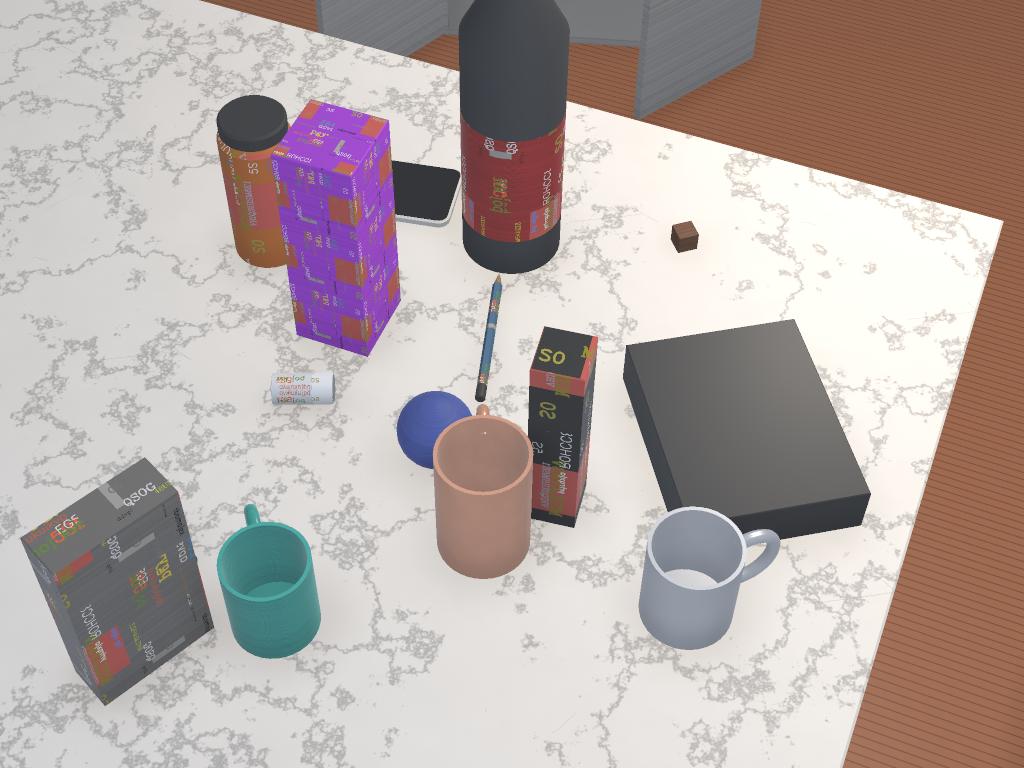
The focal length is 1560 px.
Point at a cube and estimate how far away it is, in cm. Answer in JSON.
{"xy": [684, 236], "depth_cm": 138.9}
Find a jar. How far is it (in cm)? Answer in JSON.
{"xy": [252, 175], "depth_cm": 129.1}
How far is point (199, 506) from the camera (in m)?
1.22
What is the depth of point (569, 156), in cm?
148.1
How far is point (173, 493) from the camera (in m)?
1.02
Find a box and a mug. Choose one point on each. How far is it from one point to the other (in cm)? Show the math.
Box: pixel (745, 430), depth ≈ 121.8 cm
Mug: pixel (697, 561), depth ≈ 117.3 cm
Gap in the image plane ≈ 10.6 cm
Depth gap = 121.8 − 117.3 = 4.5 cm
Distance = √(gap in the image plane² + depth gap²) = √(10.6² + 4.5²) = 11.5 cm
